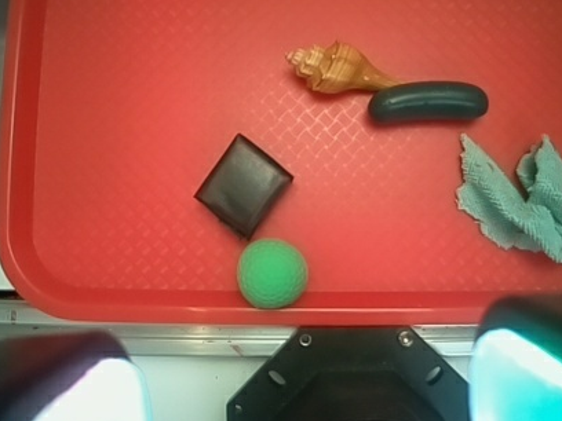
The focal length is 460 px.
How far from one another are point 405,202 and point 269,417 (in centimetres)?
15.4

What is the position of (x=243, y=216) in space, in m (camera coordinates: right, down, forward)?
(-0.022, 0.004, 0.268)

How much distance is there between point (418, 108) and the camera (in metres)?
0.27

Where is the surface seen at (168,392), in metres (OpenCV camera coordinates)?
(-0.071, 0.115, 0.290)

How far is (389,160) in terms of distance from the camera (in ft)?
0.95

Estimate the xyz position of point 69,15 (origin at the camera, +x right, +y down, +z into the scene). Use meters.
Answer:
(-0.141, -0.129, 0.300)

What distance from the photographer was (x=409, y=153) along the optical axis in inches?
11.35

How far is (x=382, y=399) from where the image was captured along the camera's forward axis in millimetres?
218

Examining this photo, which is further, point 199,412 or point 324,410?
point 199,412

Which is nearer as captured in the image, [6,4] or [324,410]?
[324,410]

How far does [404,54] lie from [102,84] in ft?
0.65

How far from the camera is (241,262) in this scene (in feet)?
0.86

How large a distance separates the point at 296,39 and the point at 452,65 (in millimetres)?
104

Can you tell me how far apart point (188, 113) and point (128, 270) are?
10.7 centimetres

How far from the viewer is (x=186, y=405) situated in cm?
28.9

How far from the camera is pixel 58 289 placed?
28.8cm

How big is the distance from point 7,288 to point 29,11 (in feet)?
0.59

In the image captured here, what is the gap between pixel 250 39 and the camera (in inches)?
11.59

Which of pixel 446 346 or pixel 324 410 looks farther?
pixel 446 346

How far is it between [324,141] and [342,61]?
51mm

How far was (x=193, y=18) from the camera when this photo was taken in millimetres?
296
